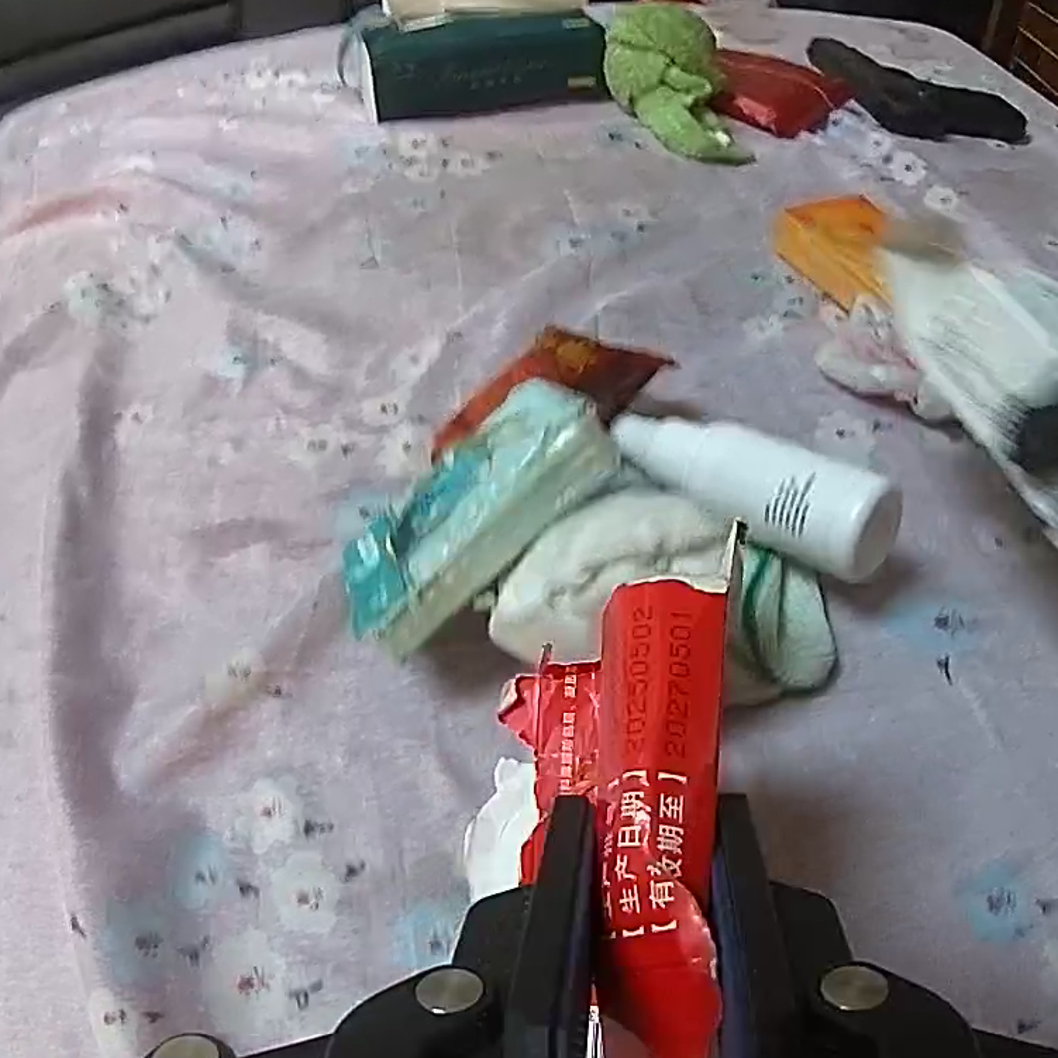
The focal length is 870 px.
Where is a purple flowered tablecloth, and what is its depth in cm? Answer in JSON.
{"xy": [95, 506], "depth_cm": 25.0}
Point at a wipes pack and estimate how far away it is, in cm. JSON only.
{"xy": [475, 520], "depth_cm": 19.8}
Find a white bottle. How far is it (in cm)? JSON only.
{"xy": [771, 492], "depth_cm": 23.1}
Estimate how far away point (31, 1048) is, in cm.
14.9
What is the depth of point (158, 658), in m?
0.22
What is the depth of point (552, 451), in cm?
19.9
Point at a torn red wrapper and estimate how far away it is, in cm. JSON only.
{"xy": [658, 731], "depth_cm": 11.2}
